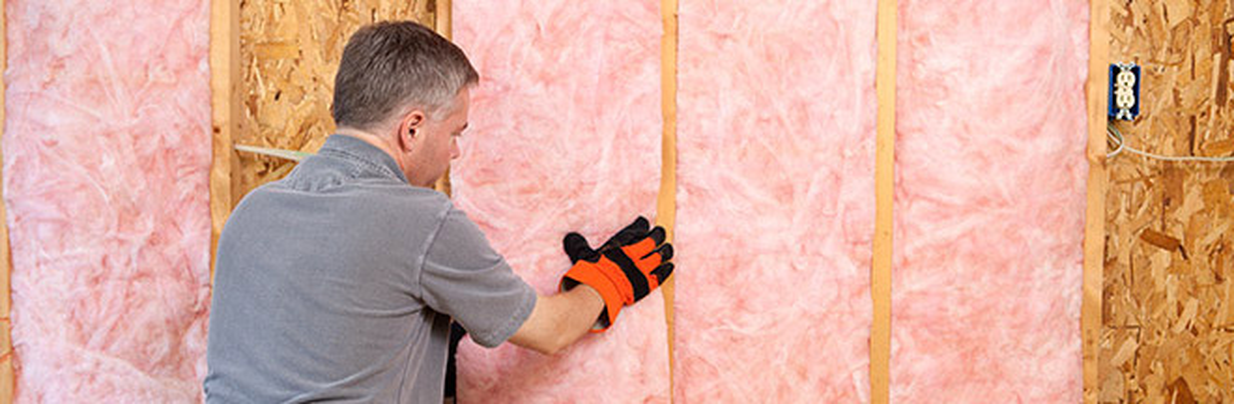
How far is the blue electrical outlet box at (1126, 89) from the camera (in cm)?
209.0
